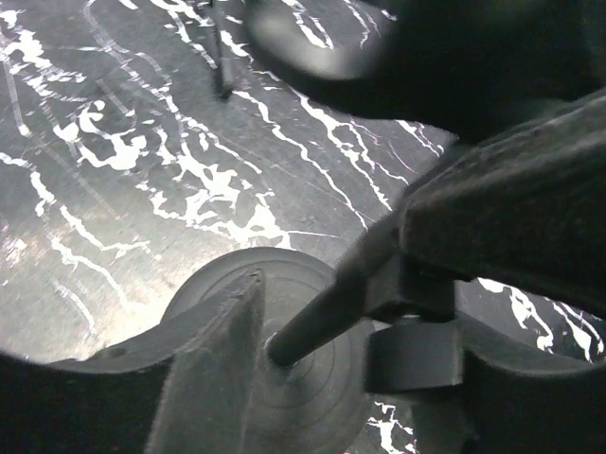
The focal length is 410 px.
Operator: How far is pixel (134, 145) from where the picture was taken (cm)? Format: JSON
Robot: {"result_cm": 23.7}
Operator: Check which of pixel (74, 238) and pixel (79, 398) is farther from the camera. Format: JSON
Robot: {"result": "pixel (74, 238)"}
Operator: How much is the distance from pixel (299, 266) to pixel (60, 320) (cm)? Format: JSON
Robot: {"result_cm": 11.9}
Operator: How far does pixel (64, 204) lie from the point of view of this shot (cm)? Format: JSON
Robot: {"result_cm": 21.1}
